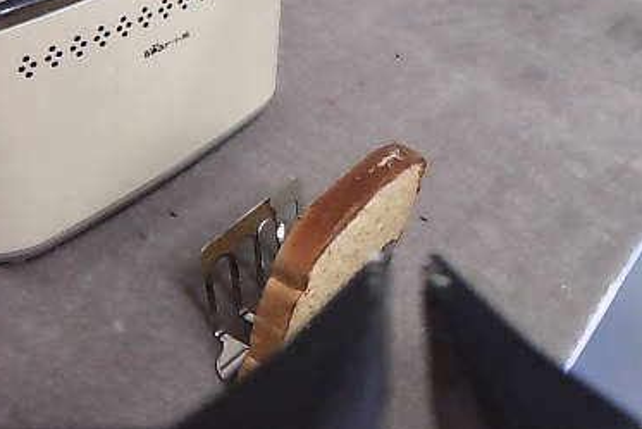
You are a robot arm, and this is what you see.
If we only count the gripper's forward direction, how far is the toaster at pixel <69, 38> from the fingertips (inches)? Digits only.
10.0
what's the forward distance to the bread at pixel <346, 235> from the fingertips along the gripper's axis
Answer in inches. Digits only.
7.1
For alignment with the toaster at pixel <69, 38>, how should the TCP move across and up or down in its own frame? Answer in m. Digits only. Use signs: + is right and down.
-0.163, 0.023
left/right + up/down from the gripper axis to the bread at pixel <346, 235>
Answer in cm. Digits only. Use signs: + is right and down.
-2.6, 9.0
